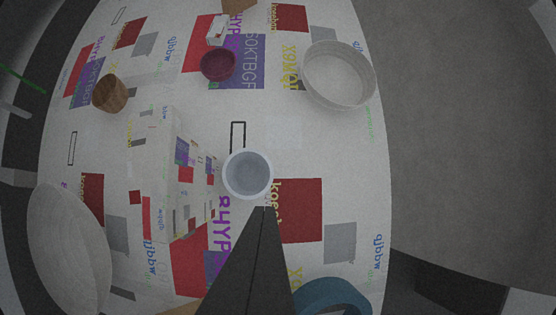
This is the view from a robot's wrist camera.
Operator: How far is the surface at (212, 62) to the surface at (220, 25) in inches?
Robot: 2.5
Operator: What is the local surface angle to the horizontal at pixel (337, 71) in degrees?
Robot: 0
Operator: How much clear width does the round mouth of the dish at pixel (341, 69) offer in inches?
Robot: 4.2
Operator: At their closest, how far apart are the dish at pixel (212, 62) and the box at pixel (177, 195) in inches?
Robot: 4.2
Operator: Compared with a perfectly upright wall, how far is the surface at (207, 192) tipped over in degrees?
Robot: 0
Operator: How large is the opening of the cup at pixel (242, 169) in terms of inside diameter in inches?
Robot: 1.6
